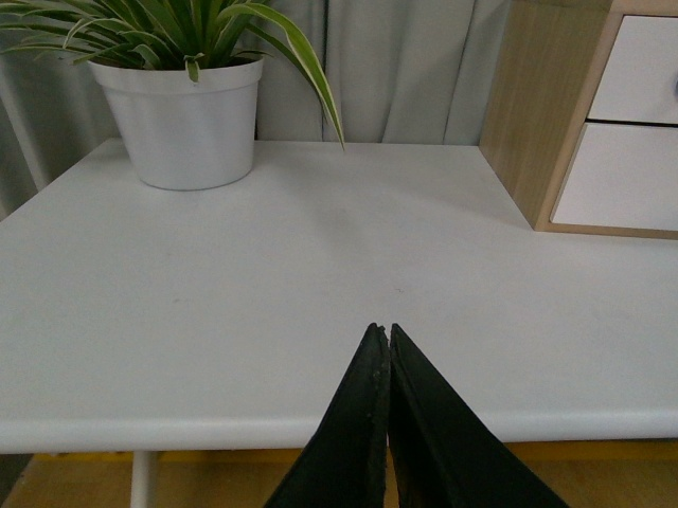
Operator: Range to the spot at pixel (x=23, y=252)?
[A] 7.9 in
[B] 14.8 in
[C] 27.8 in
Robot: B
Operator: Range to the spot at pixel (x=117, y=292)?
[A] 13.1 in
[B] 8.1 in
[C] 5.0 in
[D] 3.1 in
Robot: A
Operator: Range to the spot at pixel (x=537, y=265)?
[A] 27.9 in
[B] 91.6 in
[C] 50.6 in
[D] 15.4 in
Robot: D
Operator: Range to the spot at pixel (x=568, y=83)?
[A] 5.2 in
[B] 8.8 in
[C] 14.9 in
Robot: C
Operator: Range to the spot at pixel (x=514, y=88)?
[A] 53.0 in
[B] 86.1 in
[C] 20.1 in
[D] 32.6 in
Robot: C
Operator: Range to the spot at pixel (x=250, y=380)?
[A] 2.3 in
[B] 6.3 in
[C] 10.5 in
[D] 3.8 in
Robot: C
